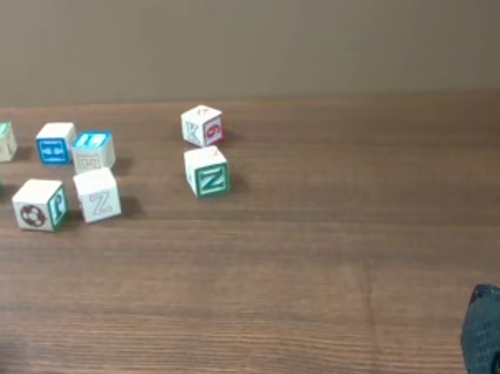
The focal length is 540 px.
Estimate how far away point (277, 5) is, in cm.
58.9
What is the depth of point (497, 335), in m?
0.09
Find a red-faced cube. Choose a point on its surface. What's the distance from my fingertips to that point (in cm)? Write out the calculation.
Where the fingertips would meet: at (204, 309), depth ≈ 9.5 cm
Red-faced cube: at (201, 121), depth ≈ 52.2 cm
Ahead = object depth − fingertip depth = 52.2 − 9.5 = 42.7 cm
Right of the fingertips ≈ -0.4 cm
Down from the fingertips ≈ -2.6 cm
Total distance = √(ahead² + right² + down²) = √(42.7² + (-0.4)² + (-2.6)²) = 42.8 cm
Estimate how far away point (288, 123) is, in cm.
56.7
